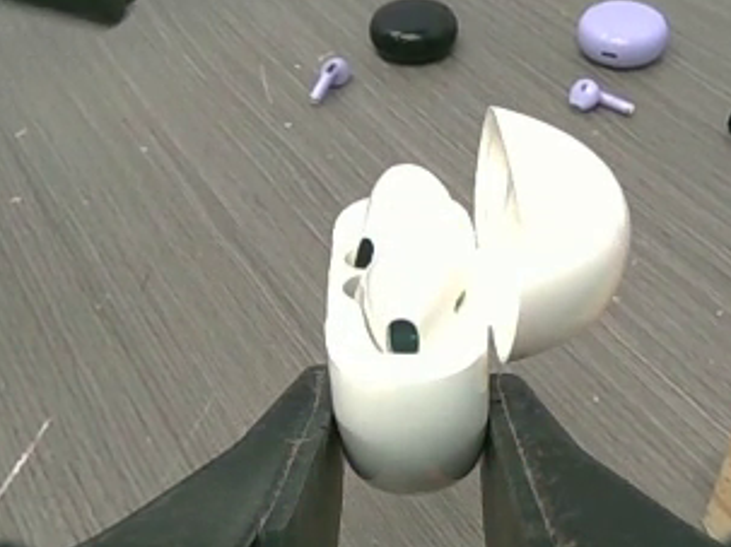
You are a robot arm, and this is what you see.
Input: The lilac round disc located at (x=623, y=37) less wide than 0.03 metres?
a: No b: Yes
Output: a
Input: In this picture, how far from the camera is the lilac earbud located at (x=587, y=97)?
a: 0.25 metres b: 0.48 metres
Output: b
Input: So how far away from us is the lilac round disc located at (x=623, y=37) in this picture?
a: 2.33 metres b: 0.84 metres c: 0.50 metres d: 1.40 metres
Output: c
